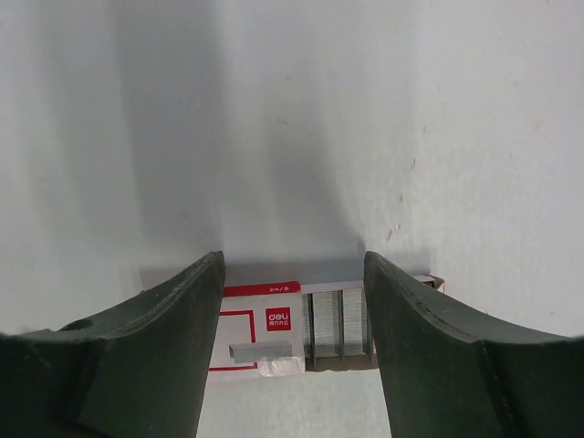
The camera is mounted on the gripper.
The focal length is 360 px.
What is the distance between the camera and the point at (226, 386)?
0.158 metres

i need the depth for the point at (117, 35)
0.131 metres

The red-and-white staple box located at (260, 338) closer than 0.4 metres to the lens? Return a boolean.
true

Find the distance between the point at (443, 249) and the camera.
0.151 metres

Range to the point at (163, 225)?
0.144 metres

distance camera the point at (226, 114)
0.137 metres

